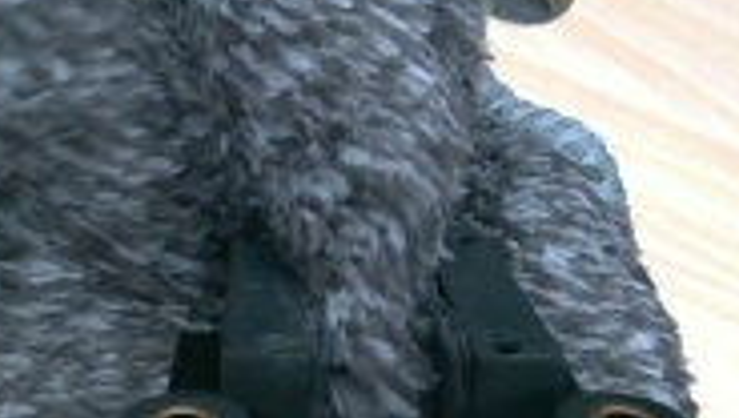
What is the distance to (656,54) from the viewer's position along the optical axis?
1.061 feet

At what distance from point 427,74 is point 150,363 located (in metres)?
0.045

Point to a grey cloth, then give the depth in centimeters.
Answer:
(190, 90), 9.5 centimeters

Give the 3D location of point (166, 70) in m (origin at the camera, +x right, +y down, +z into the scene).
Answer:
(-0.023, -0.015, 0.096)

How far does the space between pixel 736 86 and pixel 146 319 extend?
27.7cm

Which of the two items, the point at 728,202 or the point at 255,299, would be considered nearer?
the point at 255,299

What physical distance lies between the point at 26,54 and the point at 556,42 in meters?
0.247

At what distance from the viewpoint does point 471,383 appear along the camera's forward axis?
78 mm

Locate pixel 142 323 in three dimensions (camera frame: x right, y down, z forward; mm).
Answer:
(-27, 14, 101)

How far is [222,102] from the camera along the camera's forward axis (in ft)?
0.304

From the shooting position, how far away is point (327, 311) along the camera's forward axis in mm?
85

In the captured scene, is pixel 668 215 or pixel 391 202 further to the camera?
pixel 668 215

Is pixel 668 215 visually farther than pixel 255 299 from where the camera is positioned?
Yes

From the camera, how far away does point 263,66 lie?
0.295 feet

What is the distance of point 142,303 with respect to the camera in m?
0.103

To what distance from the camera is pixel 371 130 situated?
3.53 inches

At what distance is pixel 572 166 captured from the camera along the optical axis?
12.2 cm

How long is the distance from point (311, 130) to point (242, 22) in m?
0.013
